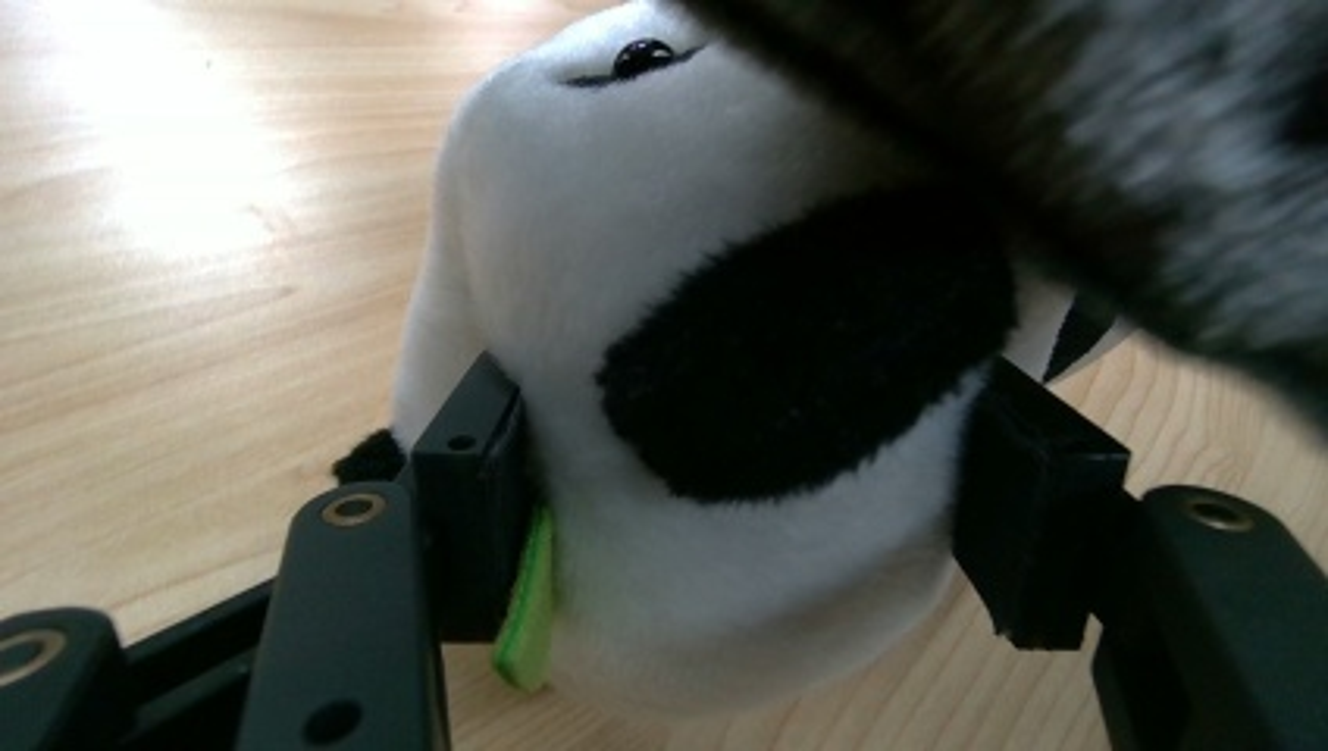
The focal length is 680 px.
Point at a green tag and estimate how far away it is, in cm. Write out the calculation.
Position in the image: (527, 602)
Opposite edges: (517, 685), (535, 508)
Size in the image = √((535 - 517)² + (685 - 508)²) = 178 px
True size ≈ 2.2 cm
Distance from the camera = focal length × true size / size in the image = 680 × 2.2 / 178 = 8.4 cm
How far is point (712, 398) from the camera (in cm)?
7.8
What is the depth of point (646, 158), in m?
0.08
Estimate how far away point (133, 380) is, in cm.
15.8
